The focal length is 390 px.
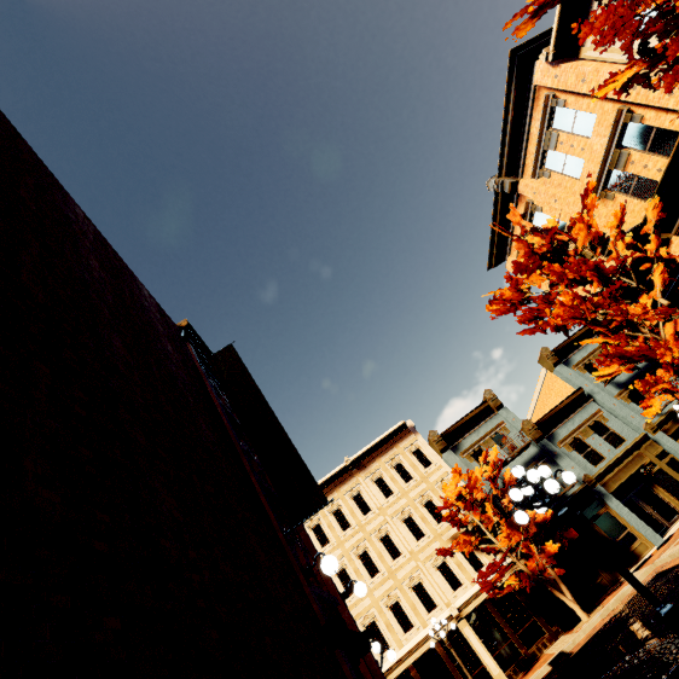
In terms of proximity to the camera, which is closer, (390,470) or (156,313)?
(156,313)

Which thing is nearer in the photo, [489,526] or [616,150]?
[616,150]

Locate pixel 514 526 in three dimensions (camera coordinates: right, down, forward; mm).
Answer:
(8858, 9503, 20106)

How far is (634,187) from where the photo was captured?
15690 mm

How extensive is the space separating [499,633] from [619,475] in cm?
1100

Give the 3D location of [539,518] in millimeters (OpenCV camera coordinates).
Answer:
(10367, 9330, 20580)

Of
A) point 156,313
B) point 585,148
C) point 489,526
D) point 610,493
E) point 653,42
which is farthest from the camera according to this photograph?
point 610,493

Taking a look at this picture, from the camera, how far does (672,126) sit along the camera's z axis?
44.2 ft

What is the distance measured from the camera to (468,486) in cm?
2118

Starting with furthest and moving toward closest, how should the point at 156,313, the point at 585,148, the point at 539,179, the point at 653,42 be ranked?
the point at 539,179 → the point at 585,148 → the point at 653,42 → the point at 156,313

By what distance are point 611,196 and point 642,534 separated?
1729 cm

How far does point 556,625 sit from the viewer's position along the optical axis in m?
19.7

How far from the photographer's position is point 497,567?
1887 centimetres

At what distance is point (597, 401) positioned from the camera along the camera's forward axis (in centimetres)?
2582

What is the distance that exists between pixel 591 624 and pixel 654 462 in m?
10.9

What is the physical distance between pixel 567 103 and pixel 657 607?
17.3 meters

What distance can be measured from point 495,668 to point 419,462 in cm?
1066

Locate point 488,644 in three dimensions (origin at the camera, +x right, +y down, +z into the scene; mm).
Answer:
(7440, 15274, 19781)

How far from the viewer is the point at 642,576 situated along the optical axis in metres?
17.2

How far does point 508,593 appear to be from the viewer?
1912cm

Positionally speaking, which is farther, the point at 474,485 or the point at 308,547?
the point at 474,485

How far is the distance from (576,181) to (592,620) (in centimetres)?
1879

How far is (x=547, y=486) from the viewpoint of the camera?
707 centimetres
